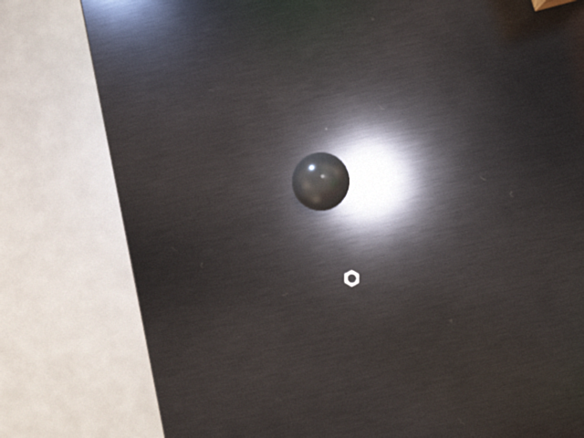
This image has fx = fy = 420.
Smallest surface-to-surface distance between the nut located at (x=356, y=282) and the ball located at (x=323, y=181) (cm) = 4.6 centimeters
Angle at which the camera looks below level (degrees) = 85°
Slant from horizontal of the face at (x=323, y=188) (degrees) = 23°
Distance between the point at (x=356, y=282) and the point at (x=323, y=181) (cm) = 7.8 centimeters
